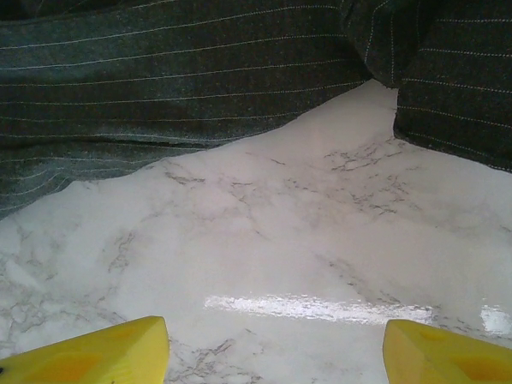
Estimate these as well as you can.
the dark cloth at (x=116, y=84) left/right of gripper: Left.
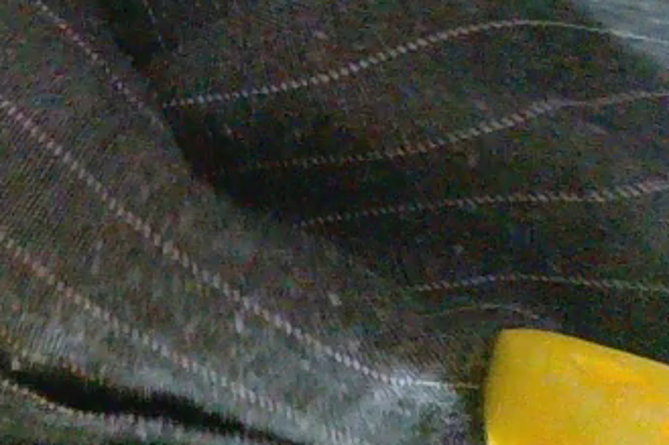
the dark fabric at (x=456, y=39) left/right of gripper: Right.
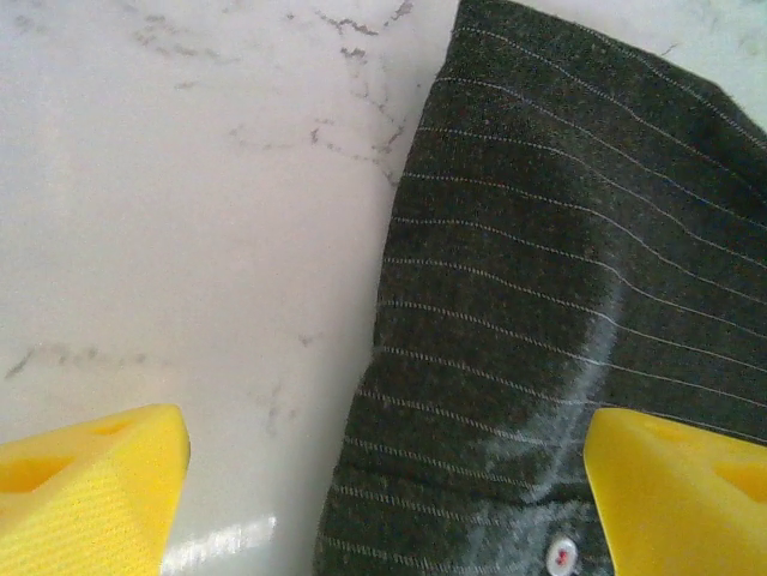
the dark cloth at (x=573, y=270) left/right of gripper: Right.
